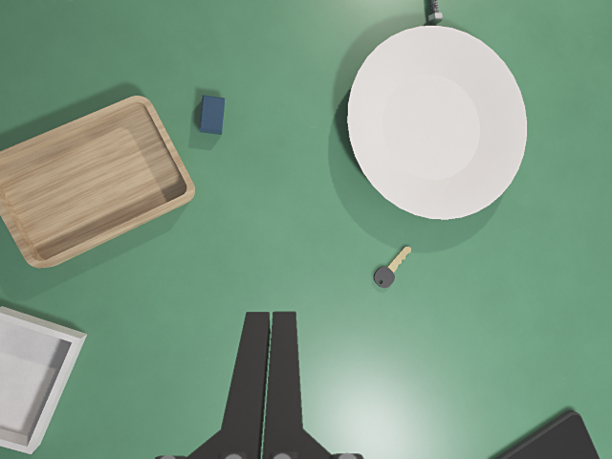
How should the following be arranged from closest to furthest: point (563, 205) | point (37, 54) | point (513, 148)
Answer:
point (37, 54), point (513, 148), point (563, 205)

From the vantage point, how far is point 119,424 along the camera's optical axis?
1.167 feet

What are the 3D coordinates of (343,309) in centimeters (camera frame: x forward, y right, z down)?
(39.5, 3.5, 7.5)

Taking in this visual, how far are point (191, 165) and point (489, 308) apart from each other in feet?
1.05

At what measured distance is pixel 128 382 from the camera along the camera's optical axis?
35.8 centimetres

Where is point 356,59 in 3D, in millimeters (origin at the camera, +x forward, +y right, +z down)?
(403, 48, -162)

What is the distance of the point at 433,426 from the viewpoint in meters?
0.41

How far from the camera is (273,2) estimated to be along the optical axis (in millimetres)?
389

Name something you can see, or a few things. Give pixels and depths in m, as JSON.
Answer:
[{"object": "key", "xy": [389, 270], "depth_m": 0.402}, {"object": "tray", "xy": [90, 182], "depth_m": 0.353}, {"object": "plate", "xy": [437, 122], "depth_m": 0.414}, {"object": "block", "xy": [211, 115], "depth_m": 0.365}]

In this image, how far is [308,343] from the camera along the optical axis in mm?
388

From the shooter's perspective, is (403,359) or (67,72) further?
(403,359)

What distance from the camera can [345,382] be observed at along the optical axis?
39.4cm

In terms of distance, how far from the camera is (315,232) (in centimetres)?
39.2

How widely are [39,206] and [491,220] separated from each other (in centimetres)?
41.3

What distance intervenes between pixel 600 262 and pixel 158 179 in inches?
17.94

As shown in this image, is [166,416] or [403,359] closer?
[166,416]

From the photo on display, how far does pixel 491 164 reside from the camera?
0.41m

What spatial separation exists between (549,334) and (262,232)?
314 millimetres
